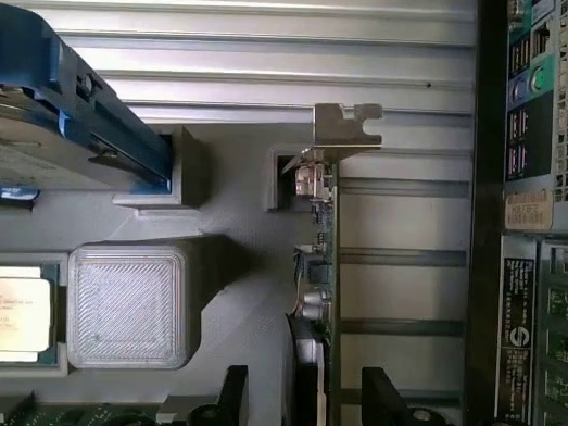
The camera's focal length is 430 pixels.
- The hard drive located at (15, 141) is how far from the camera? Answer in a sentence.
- I'd say 12.2 cm.
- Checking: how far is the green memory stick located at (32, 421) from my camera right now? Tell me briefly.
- Roughly 21.1 cm.
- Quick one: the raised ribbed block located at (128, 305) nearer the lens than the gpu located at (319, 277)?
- yep
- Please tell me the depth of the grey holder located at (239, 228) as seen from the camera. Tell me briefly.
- About 23.7 cm from the camera.
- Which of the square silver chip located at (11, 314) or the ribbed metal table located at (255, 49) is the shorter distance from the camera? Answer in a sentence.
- The square silver chip is nearer.
